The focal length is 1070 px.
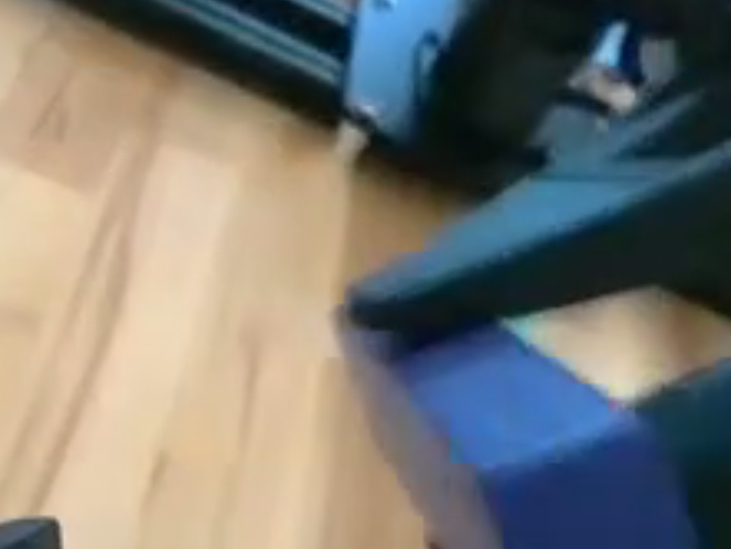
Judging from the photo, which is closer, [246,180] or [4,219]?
[4,219]

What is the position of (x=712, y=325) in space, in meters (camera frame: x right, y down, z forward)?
(0.151, 0.024, 0.490)

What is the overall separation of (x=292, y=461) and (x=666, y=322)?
0.22 m

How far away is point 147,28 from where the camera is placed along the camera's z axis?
43.0cm

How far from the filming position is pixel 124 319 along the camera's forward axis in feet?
1.05

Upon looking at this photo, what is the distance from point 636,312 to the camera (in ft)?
1.54

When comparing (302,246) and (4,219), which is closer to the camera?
(4,219)

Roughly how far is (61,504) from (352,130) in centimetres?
22.6

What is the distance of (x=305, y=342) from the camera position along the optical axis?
1.159ft

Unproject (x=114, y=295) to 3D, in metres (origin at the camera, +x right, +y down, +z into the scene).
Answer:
(-0.078, 0.007, 0.325)

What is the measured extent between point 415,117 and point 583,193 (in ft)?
1.06

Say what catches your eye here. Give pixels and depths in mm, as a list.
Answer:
- dark blue bar (537, 520): 87 mm

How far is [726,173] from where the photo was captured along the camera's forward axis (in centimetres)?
12.4

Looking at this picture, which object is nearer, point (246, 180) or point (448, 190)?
point (246, 180)

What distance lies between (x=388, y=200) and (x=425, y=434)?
0.34 meters

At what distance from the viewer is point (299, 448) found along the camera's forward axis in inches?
12.54

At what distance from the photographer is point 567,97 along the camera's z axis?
1.599ft

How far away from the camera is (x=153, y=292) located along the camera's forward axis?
335 millimetres
